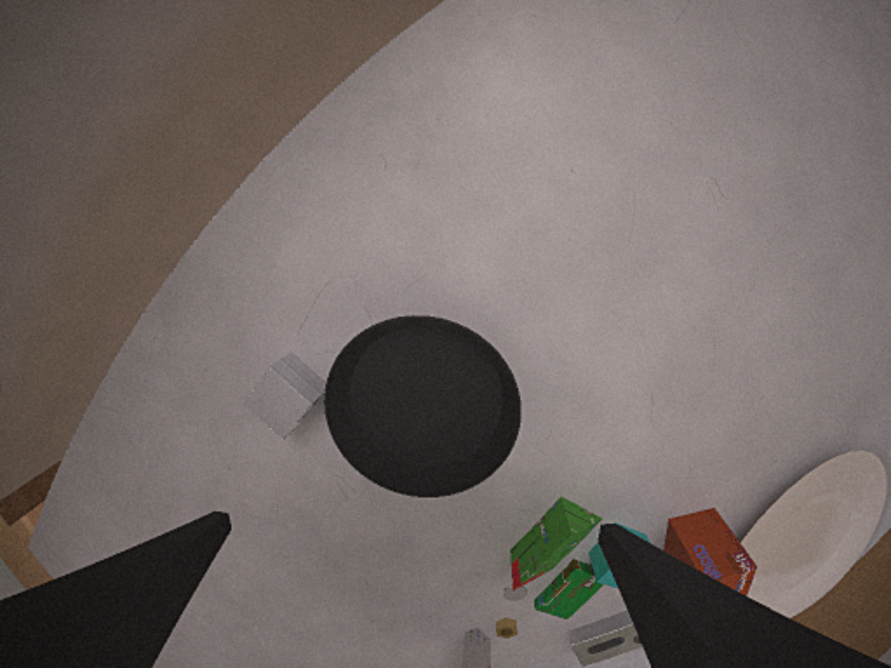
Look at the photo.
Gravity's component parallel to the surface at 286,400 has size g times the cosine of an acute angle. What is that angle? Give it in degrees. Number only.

90

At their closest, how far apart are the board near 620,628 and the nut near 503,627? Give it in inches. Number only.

2.0

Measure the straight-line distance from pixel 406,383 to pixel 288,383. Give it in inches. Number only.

3.0

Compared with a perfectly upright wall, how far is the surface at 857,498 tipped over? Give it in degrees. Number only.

74

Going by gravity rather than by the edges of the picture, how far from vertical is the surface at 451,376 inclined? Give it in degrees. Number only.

90

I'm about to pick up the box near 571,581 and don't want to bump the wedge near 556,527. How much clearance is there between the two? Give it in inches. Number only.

0.3

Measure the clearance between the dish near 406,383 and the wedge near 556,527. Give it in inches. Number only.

2.6

